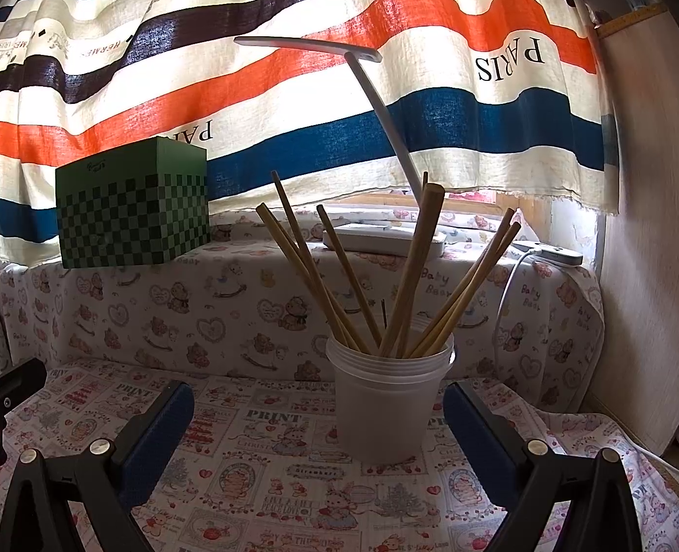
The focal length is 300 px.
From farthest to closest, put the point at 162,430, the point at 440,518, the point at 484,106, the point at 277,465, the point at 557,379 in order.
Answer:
1. the point at 557,379
2. the point at 484,106
3. the point at 277,465
4. the point at 440,518
5. the point at 162,430

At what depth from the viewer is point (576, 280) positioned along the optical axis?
0.934ft

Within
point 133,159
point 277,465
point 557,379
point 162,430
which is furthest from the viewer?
point 557,379

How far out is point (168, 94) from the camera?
1.059 feet

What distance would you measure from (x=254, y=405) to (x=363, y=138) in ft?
1.12

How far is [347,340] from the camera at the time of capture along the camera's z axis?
8.46 inches

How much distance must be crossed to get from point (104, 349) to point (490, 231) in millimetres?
588

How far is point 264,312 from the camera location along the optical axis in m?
0.30

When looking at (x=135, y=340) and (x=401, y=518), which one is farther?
(x=135, y=340)

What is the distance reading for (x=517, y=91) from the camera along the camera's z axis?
9.85 inches

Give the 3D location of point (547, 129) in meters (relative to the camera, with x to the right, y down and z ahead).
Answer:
(0.210, -0.150, 0.221)

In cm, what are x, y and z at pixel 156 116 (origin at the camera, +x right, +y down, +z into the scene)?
(-25.9, -23.9, 33.4)

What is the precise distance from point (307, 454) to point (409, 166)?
29.1 centimetres

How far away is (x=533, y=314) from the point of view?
306mm

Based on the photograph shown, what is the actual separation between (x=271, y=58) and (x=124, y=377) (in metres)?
0.48

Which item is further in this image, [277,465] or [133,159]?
[133,159]

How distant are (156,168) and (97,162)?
0.284 feet

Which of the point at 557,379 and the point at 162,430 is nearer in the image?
the point at 162,430

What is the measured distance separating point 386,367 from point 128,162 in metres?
0.31

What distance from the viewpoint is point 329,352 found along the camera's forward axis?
0.697 ft

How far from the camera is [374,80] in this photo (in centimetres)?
30.3

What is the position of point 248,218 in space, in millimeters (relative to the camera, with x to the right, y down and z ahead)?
(-124, -79, 394)

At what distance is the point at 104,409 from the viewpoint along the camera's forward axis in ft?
0.74
